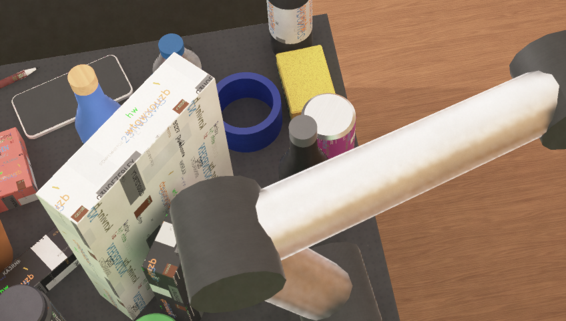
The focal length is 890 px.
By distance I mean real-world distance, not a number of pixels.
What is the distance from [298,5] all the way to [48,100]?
0.37 meters

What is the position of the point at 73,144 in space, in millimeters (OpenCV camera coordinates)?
(-282, -22, 1207)

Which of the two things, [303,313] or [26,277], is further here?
[26,277]

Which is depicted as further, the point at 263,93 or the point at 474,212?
the point at 474,212

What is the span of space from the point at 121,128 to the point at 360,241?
1.233 ft

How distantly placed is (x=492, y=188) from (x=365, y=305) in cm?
108.8

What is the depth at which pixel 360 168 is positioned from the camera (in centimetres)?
79.2

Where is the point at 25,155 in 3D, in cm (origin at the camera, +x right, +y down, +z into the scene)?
(-33.8, -0.7, 117.6)

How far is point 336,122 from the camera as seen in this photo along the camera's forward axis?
1066 mm

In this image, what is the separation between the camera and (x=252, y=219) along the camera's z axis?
74.7cm

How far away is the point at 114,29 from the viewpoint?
5.738 ft

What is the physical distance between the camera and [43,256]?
1.09 metres

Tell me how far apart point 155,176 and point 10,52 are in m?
0.96

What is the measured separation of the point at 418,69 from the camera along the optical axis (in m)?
2.09

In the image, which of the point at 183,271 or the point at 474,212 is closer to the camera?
the point at 183,271

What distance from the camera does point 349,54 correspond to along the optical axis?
2.12 metres

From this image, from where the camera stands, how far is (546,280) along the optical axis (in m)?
1.84
